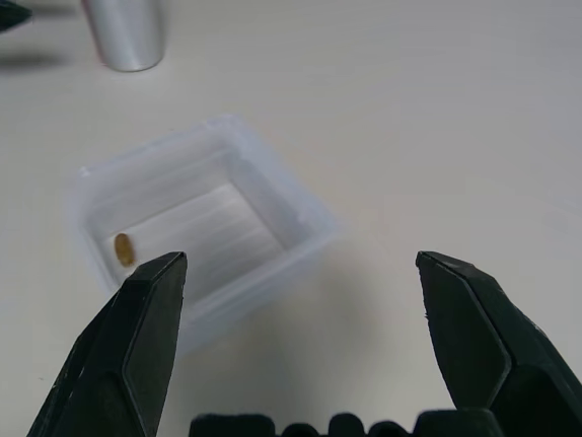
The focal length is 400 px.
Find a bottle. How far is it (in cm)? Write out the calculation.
Pixel: (126, 25)
Opposite edges: (93, 35), (163, 35)
Span in pixels = 163 - 93 = 70 px
Real span ≈ 6.1 cm
Distance from the camera = focal length * real span / span in pixels = 400 * 6.1 / 70 = 34.9 cm
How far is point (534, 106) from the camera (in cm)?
35.5
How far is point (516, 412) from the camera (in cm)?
7.9
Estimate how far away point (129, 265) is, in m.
0.238
